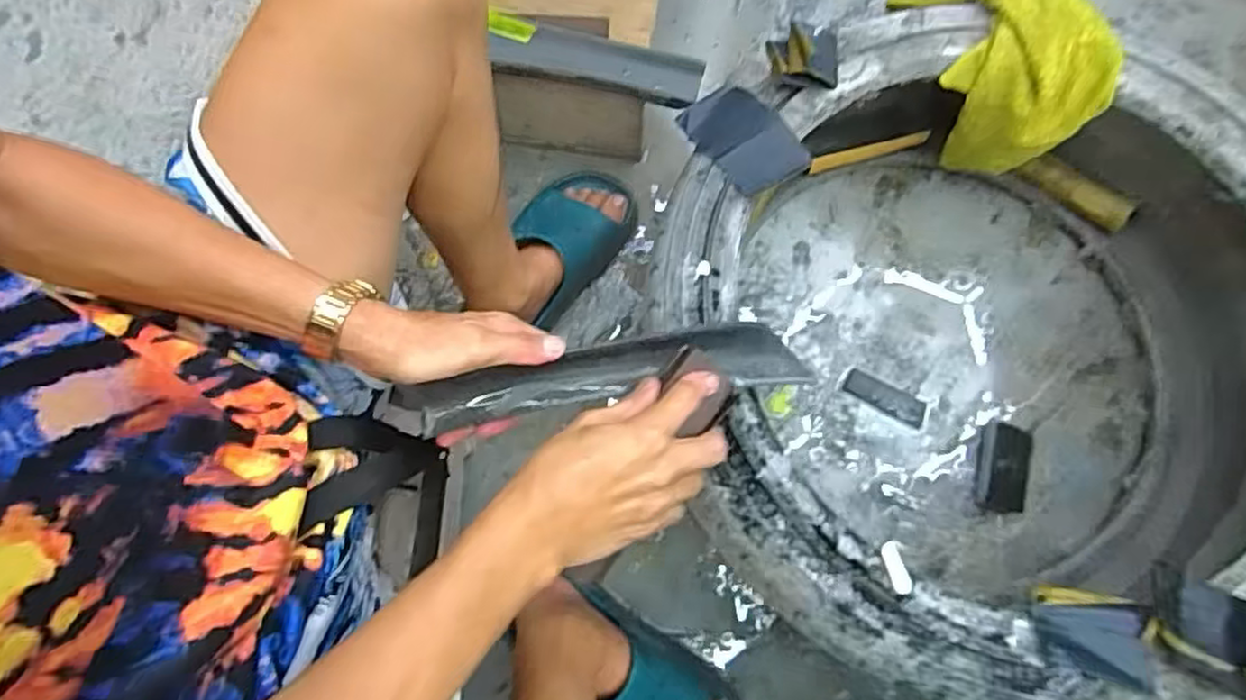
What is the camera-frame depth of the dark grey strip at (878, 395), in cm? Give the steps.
Edges: (844, 377), (925, 418)
Actual size across the view ~ 9.9 cm
Size in pixels = sqrt((925 - 844)**2 + (418 - 377)**2) = 91 px
Focal length ~ 700 px
Distance = focal length * actual size / size in pixels = 700 * 9.9 / 91 = 76.2 cm
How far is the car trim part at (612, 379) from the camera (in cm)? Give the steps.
Edges: (376, 410), (789, 349)
Actual size across the view ~ 28.7 cm
Size in pixels = sqrt((789 - 376)**2 + (410 - 349)**2) = 417 px
Distance = focal length * actual size / size in pixels = 700 * 28.7 / 417 = 48.2 cm
